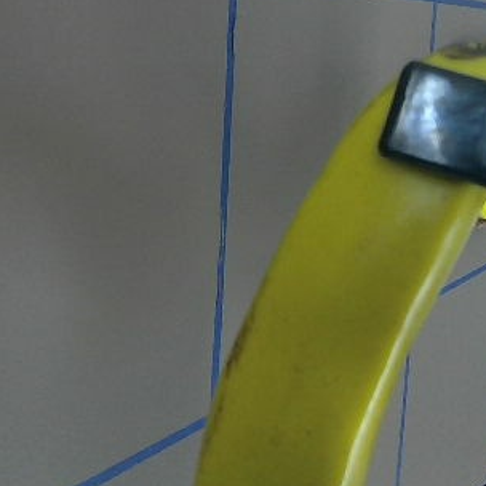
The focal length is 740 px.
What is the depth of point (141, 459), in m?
0.608
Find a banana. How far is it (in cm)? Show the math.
Pixel: (344, 229)
Endpoints: (261, 287), (410, 346)
Apparent size = sqrt((410 - 261)^2 + (346 - 287)^2) = 160 px
True size ≈ 3.4 cm
Depth = focal length * true size / apparent size = 740 * 3.4 / 160 = 15.7 cm
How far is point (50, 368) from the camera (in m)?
0.523
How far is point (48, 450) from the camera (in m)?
0.531
